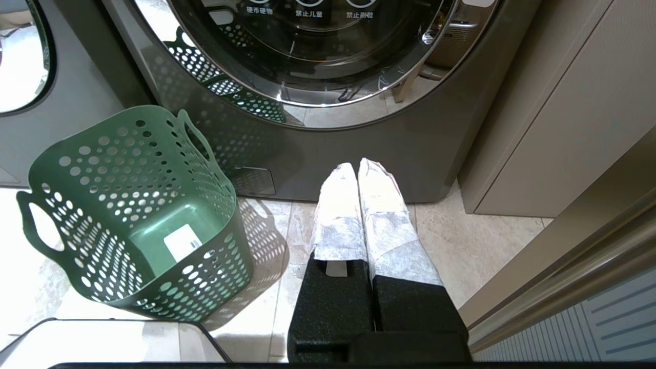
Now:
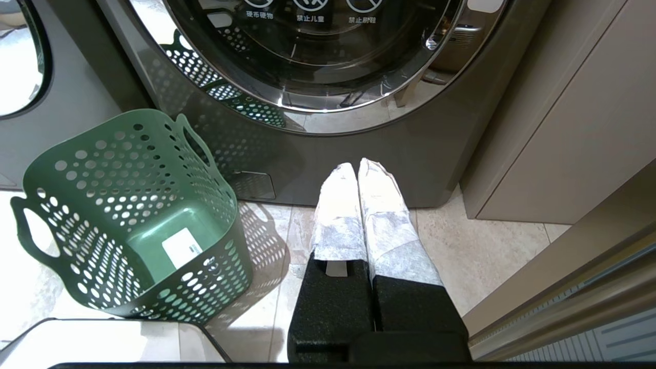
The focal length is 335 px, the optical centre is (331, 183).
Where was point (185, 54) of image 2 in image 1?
[188, 51]
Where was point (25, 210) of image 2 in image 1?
[31, 204]
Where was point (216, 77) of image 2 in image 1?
[218, 73]
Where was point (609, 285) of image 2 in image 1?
[594, 258]
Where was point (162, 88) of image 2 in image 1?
[164, 86]
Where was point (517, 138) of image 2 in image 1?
[513, 132]
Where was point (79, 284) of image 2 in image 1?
[82, 277]
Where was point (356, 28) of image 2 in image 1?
[355, 25]
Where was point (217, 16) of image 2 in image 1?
[219, 13]
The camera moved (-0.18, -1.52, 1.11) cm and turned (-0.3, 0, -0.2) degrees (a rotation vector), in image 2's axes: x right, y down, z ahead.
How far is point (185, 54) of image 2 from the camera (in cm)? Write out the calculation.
Same point in image 1: (188, 51)
Lens distortion: small
Without the rotation = (188, 51) rotated by (0.3, 0, 0.2) degrees = (188, 48)
Disparity in y = 48 - 54 = -6 px, too small to triangulate
Estimated depth ~ 52.7 cm
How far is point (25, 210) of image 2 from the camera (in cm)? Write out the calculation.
Same point in image 1: (31, 204)
Lens distortion: small
Without the rotation = (31, 204) rotated by (0.3, 0, 0.2) degrees = (31, 201)
Disparity in y = 201 - 210 = -9 px, too small to triangulate
Estimated depth ~ 53.2 cm
